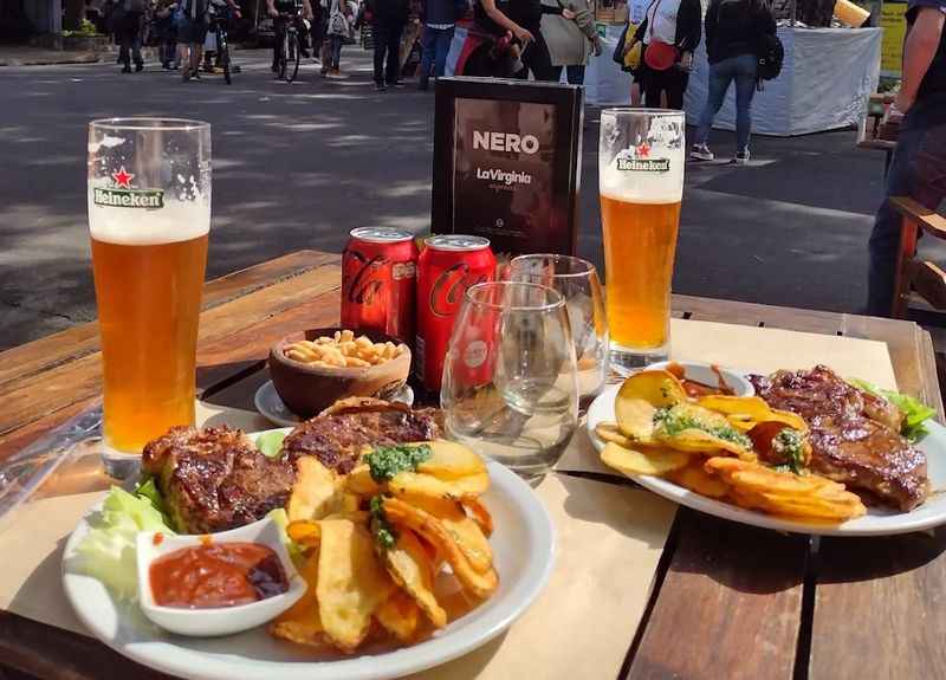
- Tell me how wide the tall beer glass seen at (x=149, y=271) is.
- 0.069 m
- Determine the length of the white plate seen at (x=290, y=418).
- 0.114 m
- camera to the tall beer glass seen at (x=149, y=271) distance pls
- 1.000 m
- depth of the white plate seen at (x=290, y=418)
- 1.101 m
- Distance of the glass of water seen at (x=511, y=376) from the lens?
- 1.007 m
